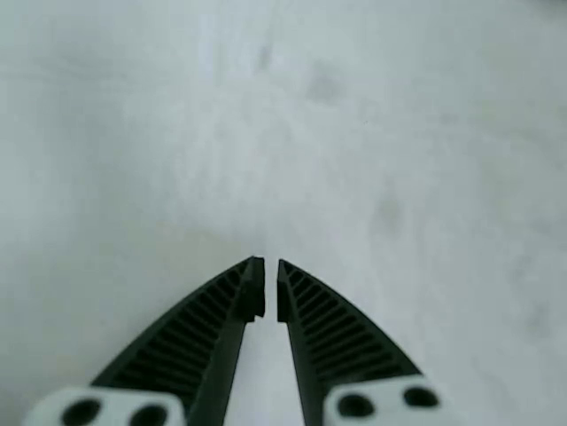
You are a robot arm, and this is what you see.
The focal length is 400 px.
The z-distance from the camera to the spot at column 217, row 150 is 160 millimetres.
The range from the camera to the spot at column 436, row 265 is 143 millimetres.
The range from the camera to the spot at column 143, row 207 is 159 millimetres.
The camera's distance to the spot at column 295, row 212 comes out to 152 millimetres.
The picture puts the spot at column 472, row 101 at a depth of 152 millimetres.
In this image, the depth of the spot at column 328, row 274 is roughly 146 millimetres.
The distance from the camera to the spot at column 240, row 272 is 128 millimetres.
distance from the spot at column 240, row 272 to the spot at column 328, row 274 is roughly 35 millimetres
